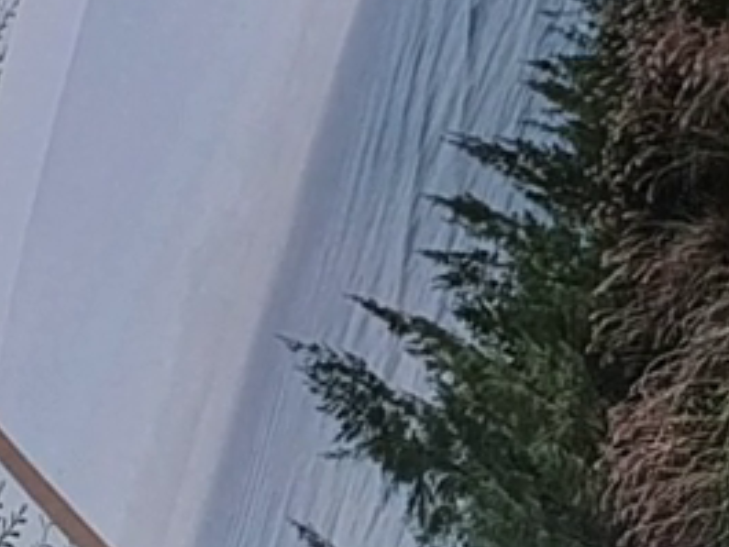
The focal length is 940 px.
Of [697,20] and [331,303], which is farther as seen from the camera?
[331,303]

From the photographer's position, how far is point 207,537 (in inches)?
8.61

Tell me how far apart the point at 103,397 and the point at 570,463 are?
0.134m

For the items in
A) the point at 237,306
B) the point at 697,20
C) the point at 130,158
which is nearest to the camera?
the point at 697,20

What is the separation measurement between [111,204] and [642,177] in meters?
0.144

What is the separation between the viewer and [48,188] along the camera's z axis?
10.20 inches

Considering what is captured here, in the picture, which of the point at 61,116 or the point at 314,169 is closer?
the point at 314,169

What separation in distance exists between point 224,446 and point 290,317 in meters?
0.038

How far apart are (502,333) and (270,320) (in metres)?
0.058

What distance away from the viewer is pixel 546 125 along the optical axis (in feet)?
0.532

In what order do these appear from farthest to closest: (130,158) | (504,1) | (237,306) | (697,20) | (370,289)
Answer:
1. (130,158)
2. (237,306)
3. (370,289)
4. (504,1)
5. (697,20)

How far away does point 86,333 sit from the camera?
0.248 meters

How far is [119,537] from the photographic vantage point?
241 mm

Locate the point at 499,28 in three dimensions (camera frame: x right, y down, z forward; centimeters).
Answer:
(2.5, -4.5, 16.8)

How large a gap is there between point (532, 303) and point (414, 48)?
0.181ft

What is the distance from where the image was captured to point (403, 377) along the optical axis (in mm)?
182

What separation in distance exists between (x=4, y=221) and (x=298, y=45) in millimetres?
129

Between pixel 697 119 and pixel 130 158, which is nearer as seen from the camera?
pixel 697 119

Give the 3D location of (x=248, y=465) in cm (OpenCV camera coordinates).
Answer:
(-2.6, 4.4, 20.9)

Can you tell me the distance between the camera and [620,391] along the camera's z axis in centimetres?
15.5

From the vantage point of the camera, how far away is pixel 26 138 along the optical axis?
268 millimetres

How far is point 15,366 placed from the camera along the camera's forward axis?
0.892ft

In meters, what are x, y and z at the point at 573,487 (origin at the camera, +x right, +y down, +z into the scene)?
(0.037, 0.038, 0.160)
